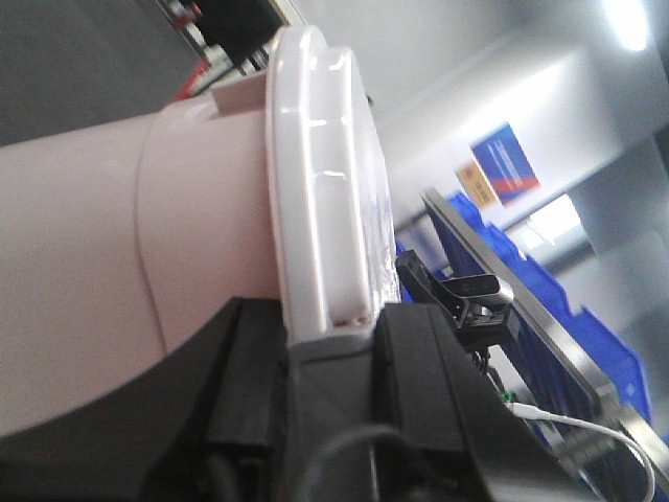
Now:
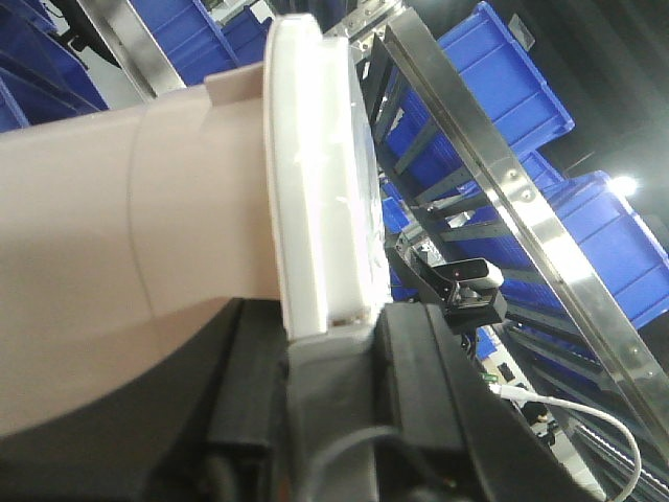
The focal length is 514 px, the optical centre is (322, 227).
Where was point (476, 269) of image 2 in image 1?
[486, 284]
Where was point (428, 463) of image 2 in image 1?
on the gripper
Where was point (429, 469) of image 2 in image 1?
on the gripper
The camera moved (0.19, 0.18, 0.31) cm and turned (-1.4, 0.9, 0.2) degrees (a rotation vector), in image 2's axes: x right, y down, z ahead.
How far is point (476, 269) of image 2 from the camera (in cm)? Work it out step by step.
Match in image 1: (486, 284)
Lens distortion: small
Without the rotation = (486, 284) rotated by (1.4, -0.9, -0.2) degrees = (477, 271)
Shift in y = 271 - 269 = 2 px, too small to triangulate
Estimated depth ~ 51.8 cm
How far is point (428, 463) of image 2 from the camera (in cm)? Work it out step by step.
Match in image 1: it moves with the camera, so can't triangulate
Estimated depth ~ 7.0 cm
